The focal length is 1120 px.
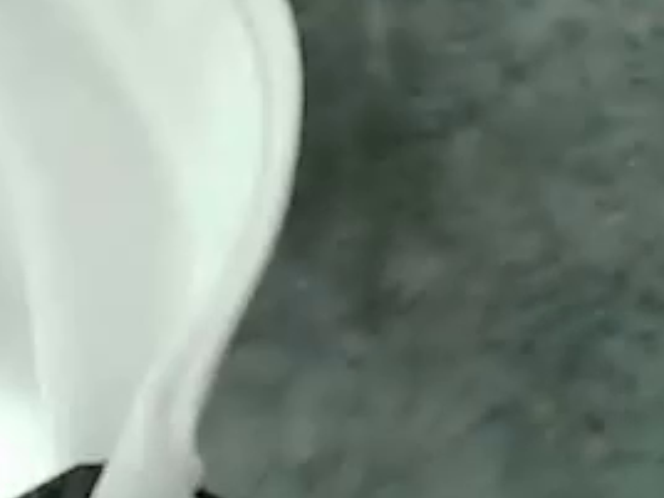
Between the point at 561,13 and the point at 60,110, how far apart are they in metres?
0.06

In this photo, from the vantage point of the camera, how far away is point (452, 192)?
5.65 inches

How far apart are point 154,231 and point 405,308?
36 mm

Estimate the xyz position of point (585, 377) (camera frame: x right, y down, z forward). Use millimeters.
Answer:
(33, 17, 152)

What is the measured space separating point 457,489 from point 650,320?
3.4 cm

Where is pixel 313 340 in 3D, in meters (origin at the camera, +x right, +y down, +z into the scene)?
(-0.002, 0.012, 0.148)

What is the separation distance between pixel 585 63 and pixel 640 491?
5.9 cm

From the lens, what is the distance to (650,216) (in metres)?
0.15

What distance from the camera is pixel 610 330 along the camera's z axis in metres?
0.15

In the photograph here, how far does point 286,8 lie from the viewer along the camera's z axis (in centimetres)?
13.2

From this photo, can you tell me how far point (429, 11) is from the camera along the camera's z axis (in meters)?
0.14

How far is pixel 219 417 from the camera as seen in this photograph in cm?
15.1

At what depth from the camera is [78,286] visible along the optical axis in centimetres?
13.2

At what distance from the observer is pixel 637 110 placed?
0.14 metres

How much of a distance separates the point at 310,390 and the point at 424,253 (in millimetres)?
24

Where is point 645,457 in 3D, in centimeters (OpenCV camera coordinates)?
(4.2, 2.8, 15.6)

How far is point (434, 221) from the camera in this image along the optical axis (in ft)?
0.47
